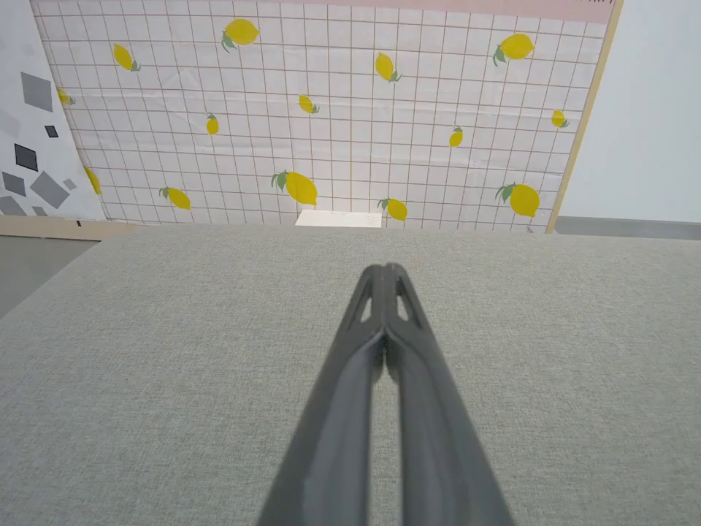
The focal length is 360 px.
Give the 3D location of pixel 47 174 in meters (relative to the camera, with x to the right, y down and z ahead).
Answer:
(-0.843, -0.246, 1.001)

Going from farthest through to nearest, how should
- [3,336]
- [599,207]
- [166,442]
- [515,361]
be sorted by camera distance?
[599,207], [3,336], [515,361], [166,442]

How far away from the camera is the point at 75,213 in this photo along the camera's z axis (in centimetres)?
107.2

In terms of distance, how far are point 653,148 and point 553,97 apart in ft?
1.538

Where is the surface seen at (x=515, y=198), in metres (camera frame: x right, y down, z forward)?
(0.436, -0.173, 0.909)

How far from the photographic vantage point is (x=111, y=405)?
0.241m

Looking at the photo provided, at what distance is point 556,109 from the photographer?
2.565ft

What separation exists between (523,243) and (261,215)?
0.761 metres

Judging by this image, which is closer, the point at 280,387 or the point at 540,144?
the point at 280,387

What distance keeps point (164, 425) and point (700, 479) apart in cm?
31.9

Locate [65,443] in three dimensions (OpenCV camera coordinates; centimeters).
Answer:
(-17.1, 10.9, 21.9)

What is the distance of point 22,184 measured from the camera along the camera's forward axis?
3.379ft

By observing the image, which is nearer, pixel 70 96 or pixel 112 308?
pixel 112 308

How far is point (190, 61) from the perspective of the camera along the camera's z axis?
79.8 cm

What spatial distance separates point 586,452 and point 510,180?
0.804m

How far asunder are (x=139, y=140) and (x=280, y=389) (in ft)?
3.036

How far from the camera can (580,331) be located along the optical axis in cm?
27.9

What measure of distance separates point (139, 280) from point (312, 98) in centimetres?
62.1

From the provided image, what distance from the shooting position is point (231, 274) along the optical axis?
1.181 feet

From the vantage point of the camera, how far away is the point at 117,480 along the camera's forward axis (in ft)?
0.661

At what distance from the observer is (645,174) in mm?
1001

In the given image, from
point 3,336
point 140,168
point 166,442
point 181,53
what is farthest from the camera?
point 140,168
